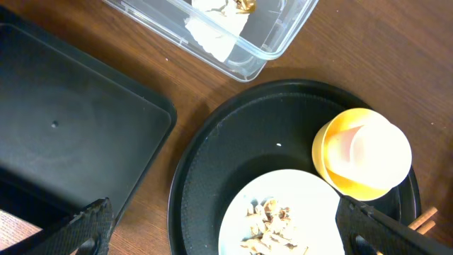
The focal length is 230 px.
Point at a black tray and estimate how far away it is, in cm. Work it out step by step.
Pixel: (277, 113)
Edges: (168, 219), (335, 88)
Size in pixels = sqrt((335 - 168)**2 + (219 - 88)**2) = 212 px
Real size ~ 29.6 cm
Depth = focal length * real size / size in pixels = 230 * 29.6 / 212 = 32.1 cm
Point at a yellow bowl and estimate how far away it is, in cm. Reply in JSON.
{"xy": [356, 117], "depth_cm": 30.2}
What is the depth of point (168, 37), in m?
0.32
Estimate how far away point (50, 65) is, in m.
0.29
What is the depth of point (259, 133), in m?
0.33
